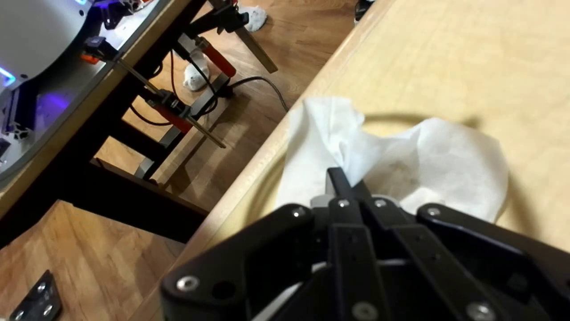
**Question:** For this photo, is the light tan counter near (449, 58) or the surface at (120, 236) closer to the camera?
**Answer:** light tan counter near (449, 58)

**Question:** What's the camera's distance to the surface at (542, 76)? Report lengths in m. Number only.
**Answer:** 0.16

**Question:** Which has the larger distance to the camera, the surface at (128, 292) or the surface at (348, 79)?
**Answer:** surface at (128, 292)

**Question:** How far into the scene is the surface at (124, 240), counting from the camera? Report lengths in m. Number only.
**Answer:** 1.45

